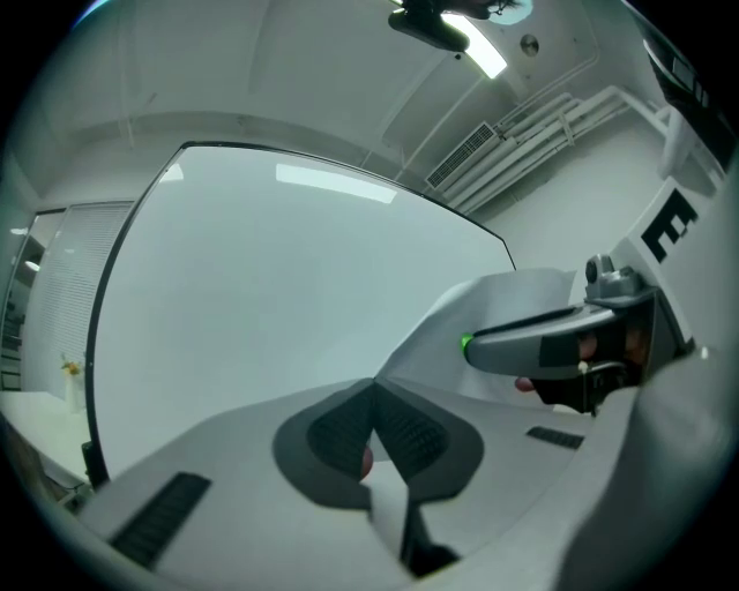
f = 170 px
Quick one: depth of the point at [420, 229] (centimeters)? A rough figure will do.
Roughly 39 cm
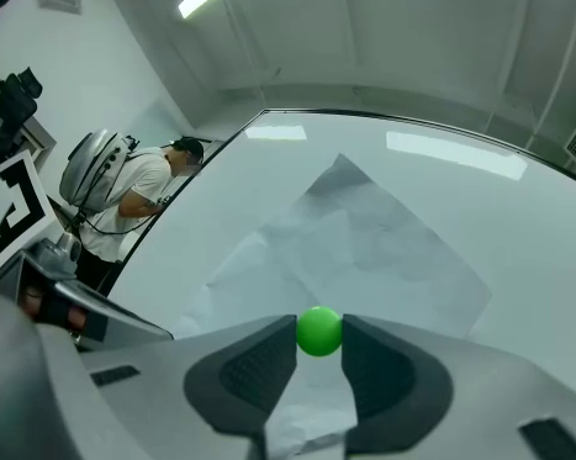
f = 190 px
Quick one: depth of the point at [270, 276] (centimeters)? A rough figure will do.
Roughly 22 cm
